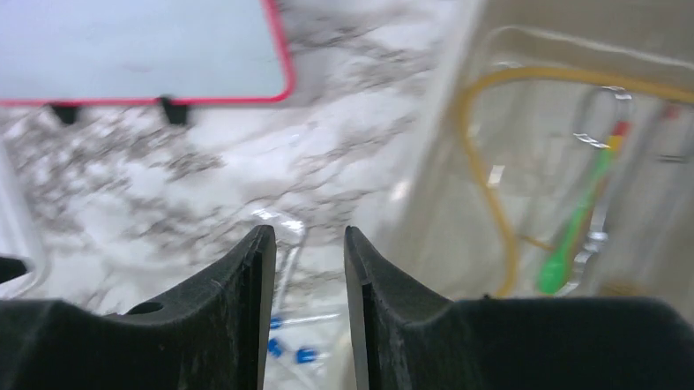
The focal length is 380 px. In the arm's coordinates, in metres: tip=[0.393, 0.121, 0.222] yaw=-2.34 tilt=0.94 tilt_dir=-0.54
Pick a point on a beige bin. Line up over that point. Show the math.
Beige bin: pixel (601, 21)
Spot straight below the gripper: (385, 212)
Gap right in the image ~ 0.153 m
Gap up in the image ~ 0.128 m
Image right, in the arm's axes = (cos(yaw), sin(yaw)) = (cos(-2.34), sin(-2.34)) = (-0.696, -0.718)
Image up, in the arm's axes = (-sin(yaw), cos(yaw)) = (0.718, -0.696)
Move = gap right * image right + gap up * image up = 0.153 * (-0.696, -0.718) + 0.128 * (0.718, -0.696) = (-0.015, -0.199) m
Goal = tip + move = (0.393, 0.121) + (-0.015, -0.199) = (0.378, -0.078) m
Distance to move = sqrt((-0.015)**2 + (-0.199)**2) = 0.200 m
Already lined up (within 0.02 m)? 0.200 >= 0.02, so no
